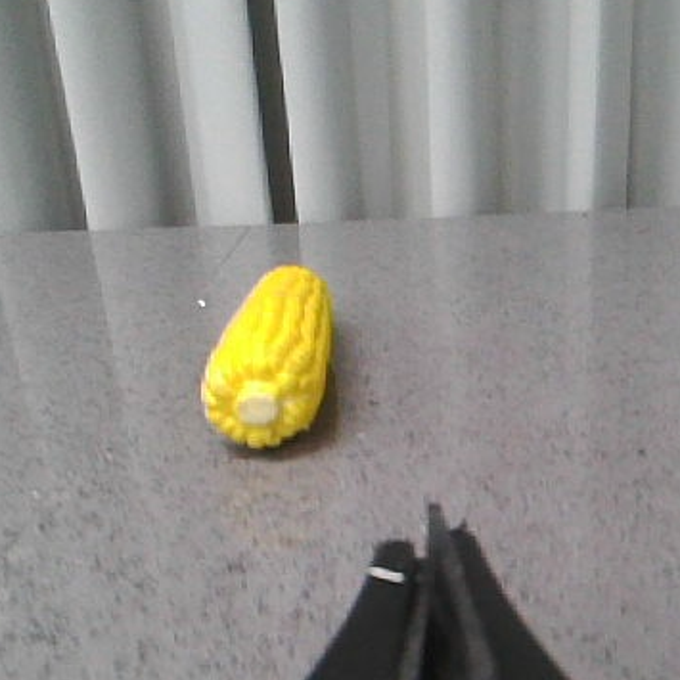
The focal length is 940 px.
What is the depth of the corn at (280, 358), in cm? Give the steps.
Physical size: about 4.9 cm
Edge pixels: (221, 338), (327, 374)
Size in the image = sqrt((327 - 221)^2 + (374 - 338)^2) = 112 px
Distance from the camera = focal length * physical size / size in the image = 940 * 4.9 / 112 = 41.1 cm
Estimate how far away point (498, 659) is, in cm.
8.3
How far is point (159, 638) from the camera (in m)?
0.287
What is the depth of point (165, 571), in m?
0.319
